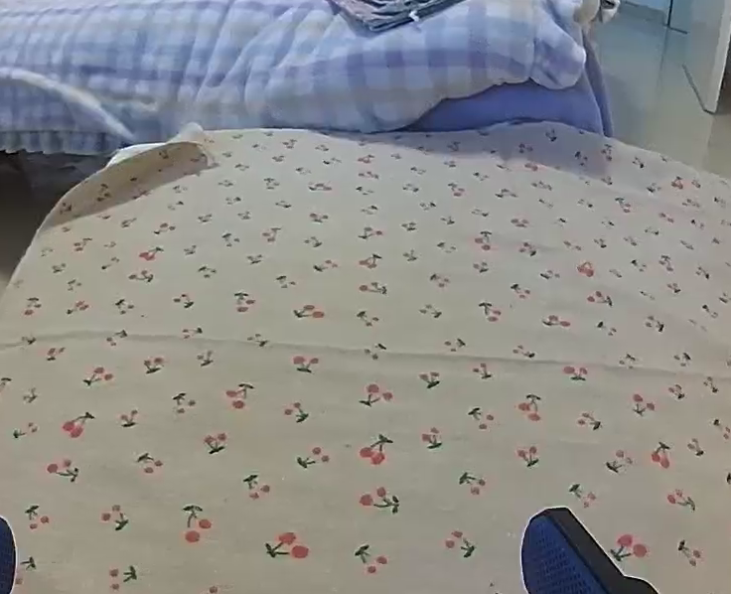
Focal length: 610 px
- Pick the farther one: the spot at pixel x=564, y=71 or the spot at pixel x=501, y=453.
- the spot at pixel x=564, y=71
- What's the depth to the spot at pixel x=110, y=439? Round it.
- 28cm
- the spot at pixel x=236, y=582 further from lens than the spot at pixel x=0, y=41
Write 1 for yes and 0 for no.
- 0
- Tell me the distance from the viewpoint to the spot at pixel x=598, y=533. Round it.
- 25cm
